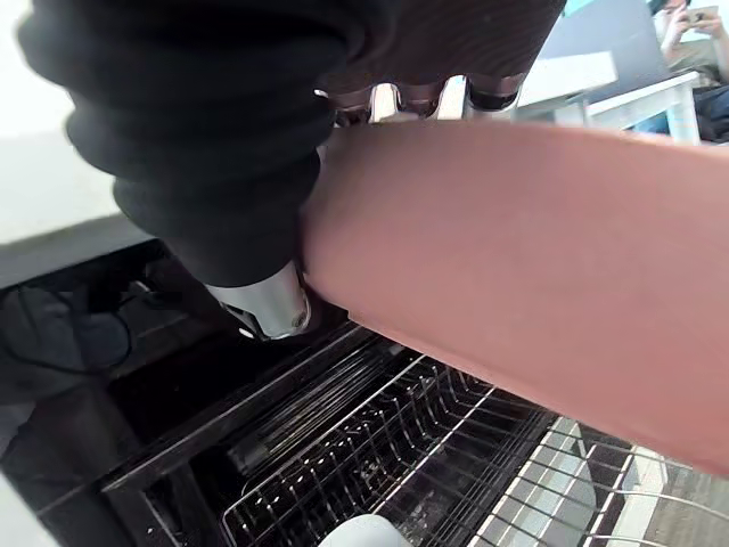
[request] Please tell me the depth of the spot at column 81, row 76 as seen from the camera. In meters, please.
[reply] 0.040m.
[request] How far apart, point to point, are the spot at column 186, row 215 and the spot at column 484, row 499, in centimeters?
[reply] 44.9cm.
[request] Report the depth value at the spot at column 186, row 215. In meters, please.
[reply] 0.056m.
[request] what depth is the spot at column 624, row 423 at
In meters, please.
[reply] 0.060m.
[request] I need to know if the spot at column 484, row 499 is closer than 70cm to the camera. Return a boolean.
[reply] True
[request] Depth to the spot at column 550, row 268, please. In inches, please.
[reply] 2.4in.
